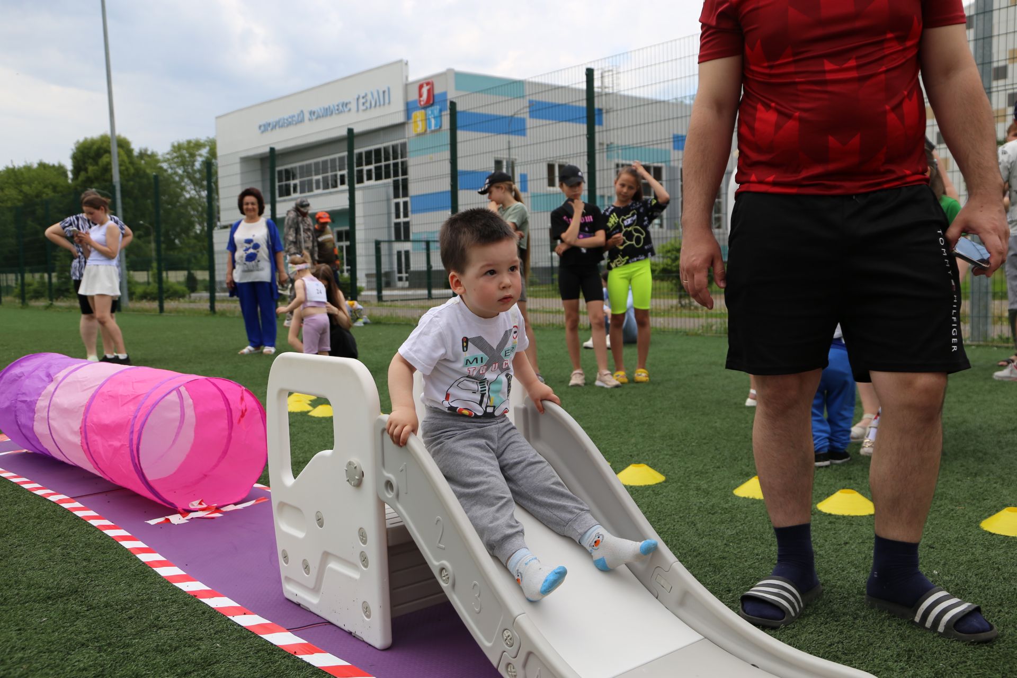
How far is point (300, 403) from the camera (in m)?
5.84
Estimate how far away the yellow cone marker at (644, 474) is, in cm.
371.3
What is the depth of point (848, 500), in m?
3.23
